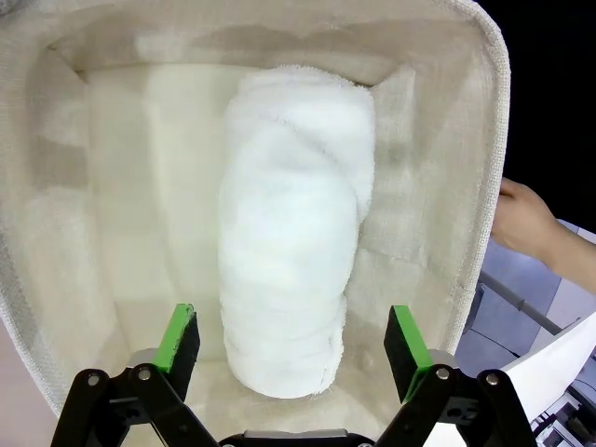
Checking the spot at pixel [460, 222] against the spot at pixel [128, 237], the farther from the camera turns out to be the spot at pixel [128, 237].
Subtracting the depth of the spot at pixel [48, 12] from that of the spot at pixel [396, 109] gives 0.11 m.
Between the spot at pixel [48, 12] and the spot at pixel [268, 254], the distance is 0.15 m.
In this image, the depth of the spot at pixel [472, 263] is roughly 0.16 m.
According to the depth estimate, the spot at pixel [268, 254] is 0.17 m from the camera.
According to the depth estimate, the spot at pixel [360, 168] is 0.17 m from the camera.
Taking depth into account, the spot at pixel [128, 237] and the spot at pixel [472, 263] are 0.21 m apart.
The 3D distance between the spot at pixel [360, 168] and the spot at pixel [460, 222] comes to 0.06 m.
